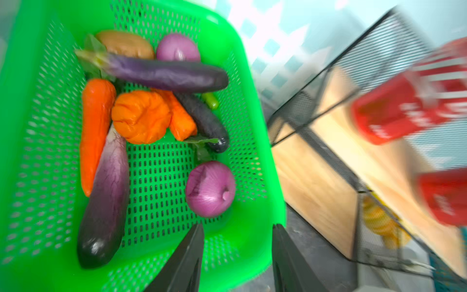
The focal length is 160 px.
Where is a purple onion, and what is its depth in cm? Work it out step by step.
Pixel: (210, 190)
Edge pixels: (185, 189), (235, 189)
Size in pixels = 235 − 185 = 50 px
Real size ≈ 6.9 cm
Distance = focal length × real size ÷ size in pixels = 160 × 6.9 ÷ 50 = 22.1 cm
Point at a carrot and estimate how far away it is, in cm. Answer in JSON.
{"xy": [99, 93], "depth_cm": 21.9}
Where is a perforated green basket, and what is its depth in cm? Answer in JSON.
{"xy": [42, 199], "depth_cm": 15.8}
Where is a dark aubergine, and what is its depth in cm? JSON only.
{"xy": [211, 129], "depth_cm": 26.9}
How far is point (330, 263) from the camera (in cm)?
32.7
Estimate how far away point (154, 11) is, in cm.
26.0
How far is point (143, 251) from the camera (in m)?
0.21
